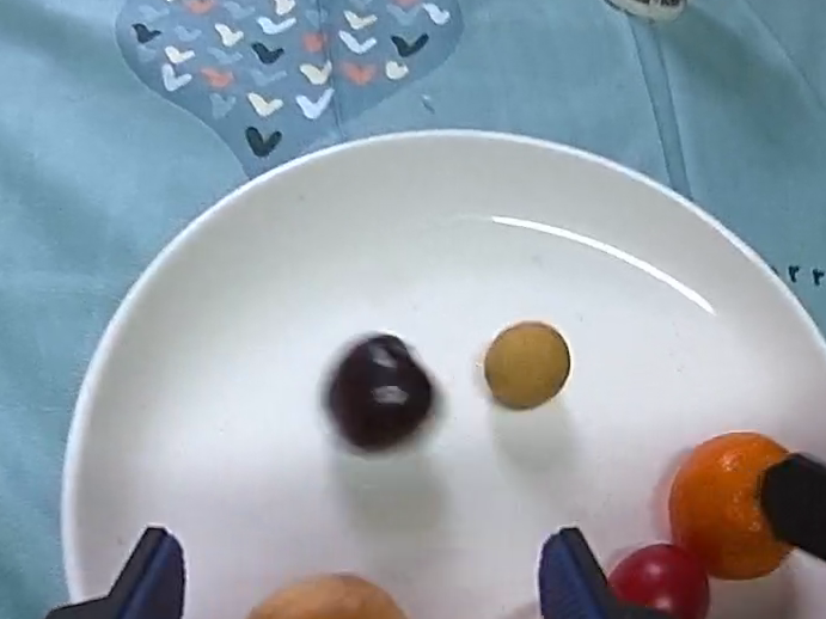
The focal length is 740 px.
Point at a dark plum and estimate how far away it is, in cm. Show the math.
Pixel: (380, 390)
Edge pixels: (346, 351), (409, 441)
Apparent size = √((409 - 346)² + (441 - 351)²) = 110 px
Real size ≈ 3.2 cm
Distance from the camera = focal length × real size / apparent size = 740 × 3.2 / 110 = 21.5 cm
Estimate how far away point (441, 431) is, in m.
0.23
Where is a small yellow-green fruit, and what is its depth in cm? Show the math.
Pixel: (526, 367)
Edge pixels: (527, 322), (527, 410)
Apparent size = 410 - 322 = 88 px
Real size ≈ 2.7 cm
Distance from the camera = focal length × real size / apparent size = 740 × 2.7 / 88 = 22.7 cm
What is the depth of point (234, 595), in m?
0.20
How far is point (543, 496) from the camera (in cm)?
22.2
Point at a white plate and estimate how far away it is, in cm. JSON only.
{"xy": [478, 238], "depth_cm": 25.8}
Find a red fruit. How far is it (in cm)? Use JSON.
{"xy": [662, 581], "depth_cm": 18.3}
